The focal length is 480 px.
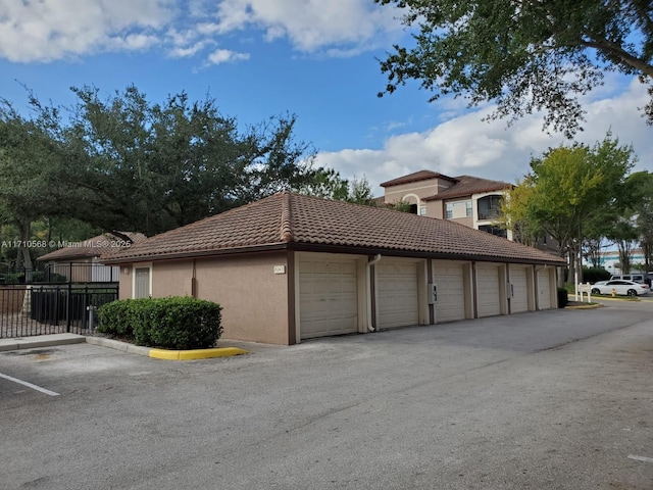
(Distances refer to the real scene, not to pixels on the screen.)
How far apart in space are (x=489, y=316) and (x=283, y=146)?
42.0 ft

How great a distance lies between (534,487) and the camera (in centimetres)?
369

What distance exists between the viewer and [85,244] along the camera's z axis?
42.2 metres

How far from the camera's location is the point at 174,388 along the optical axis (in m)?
7.35

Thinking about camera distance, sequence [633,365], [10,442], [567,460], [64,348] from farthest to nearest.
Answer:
[64,348]
[633,365]
[10,442]
[567,460]

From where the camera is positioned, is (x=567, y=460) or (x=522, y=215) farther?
(x=522, y=215)

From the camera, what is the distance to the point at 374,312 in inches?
563

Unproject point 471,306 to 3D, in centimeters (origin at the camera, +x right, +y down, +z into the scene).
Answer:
(575, 244, 1881)

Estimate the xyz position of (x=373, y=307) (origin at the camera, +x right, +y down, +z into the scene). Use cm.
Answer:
(142, 188, 1427)

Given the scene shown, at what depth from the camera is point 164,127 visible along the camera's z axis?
2059 centimetres

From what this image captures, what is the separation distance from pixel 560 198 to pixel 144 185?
30225 millimetres

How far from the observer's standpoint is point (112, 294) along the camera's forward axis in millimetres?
16500

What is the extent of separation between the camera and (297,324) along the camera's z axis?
11914 millimetres

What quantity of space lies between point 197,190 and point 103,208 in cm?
422

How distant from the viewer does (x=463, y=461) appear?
13.9ft

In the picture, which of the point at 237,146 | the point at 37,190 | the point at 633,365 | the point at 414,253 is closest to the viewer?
the point at 633,365

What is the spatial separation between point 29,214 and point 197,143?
7700 millimetres

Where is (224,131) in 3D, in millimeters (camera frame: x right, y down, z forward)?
(-4698, -5264, 22031)

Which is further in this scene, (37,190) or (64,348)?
(37,190)

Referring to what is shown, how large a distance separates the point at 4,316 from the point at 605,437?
21846 millimetres

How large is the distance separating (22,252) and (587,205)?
41.7 metres

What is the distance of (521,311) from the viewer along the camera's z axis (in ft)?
75.6

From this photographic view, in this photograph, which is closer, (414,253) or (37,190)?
(414,253)
